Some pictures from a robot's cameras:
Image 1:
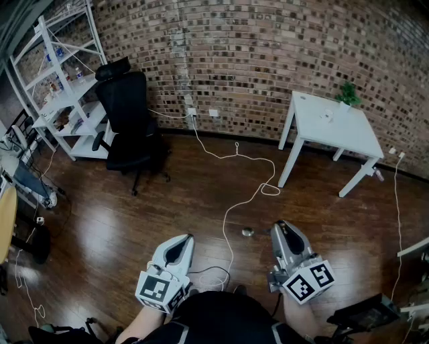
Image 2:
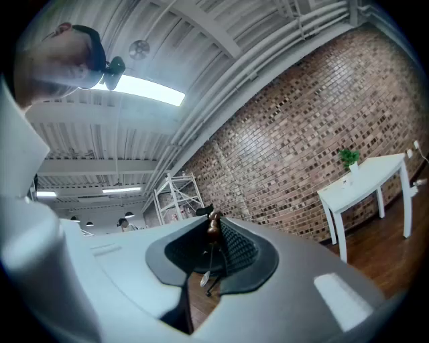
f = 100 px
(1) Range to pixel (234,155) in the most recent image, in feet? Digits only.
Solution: 5.3
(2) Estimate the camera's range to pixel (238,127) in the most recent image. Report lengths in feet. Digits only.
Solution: 5.1
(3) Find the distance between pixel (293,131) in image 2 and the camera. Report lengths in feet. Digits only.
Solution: 3.4
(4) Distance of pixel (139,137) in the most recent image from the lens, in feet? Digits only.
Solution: 6.3
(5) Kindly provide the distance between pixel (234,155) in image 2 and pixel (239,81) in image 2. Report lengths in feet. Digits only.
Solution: 3.8
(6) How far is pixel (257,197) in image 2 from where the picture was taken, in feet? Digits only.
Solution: 4.5
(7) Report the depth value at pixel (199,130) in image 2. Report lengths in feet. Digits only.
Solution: 7.1
